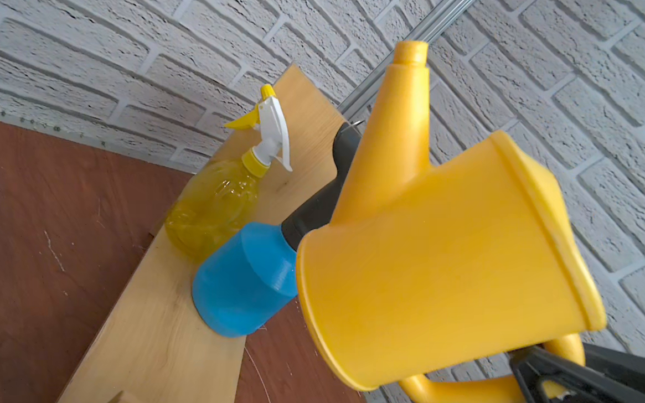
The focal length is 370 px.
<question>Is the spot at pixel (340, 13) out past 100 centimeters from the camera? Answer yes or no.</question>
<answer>No.</answer>
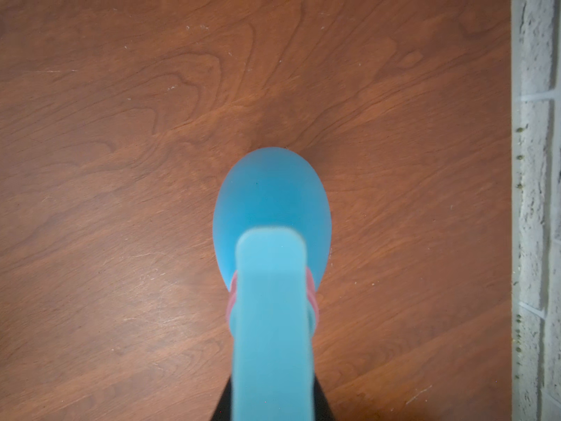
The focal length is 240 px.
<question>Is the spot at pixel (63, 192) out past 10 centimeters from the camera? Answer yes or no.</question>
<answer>Yes.</answer>
